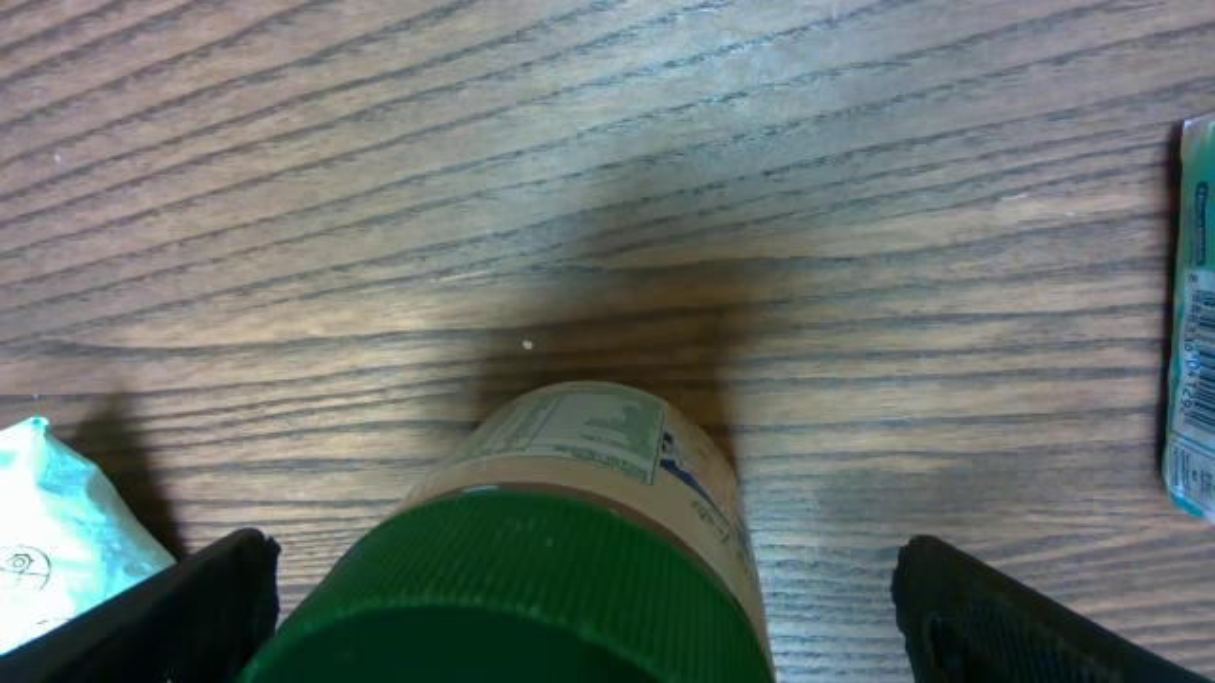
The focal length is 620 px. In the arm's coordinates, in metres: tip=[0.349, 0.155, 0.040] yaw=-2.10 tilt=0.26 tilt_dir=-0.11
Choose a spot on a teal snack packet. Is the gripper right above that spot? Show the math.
Teal snack packet: pixel (1191, 369)
Spot straight below the gripper: (625, 452)
Gap right in the picture: about 0.107 m
Gap up in the picture: about 0.025 m
Picture right, in the arm's axes = (cos(yaw), sin(yaw)) = (cos(-2.10), sin(-2.10)) = (-0.505, -0.863)
Picture up, in the arm's axes = (-sin(yaw), cos(yaw)) = (0.863, -0.505)
Move = gap right * picture right + gap up * picture up = 0.107 * (-0.505, -0.863) + 0.025 * (0.863, -0.505) = (-0.032, -0.105) m
New position = tip + move = (0.349, 0.155) + (-0.032, -0.105) = (0.317, 0.050) m
Length of the move = sqrt((-0.032)^2 + (-0.105)^2) = 0.110 m
Lined up (within 0.02 m)? 0.110 >= 0.02, so no
